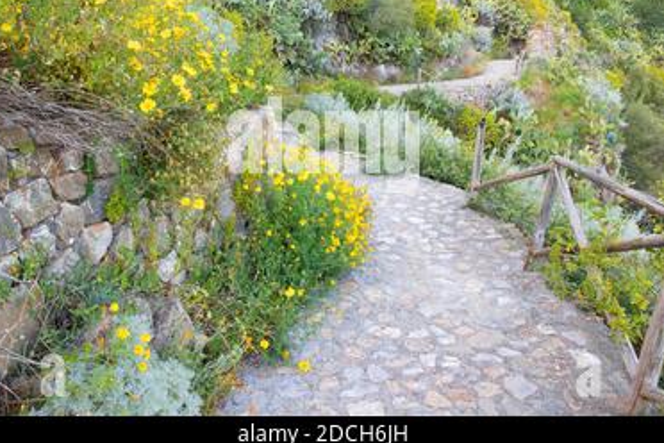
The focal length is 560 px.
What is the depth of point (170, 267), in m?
3.182
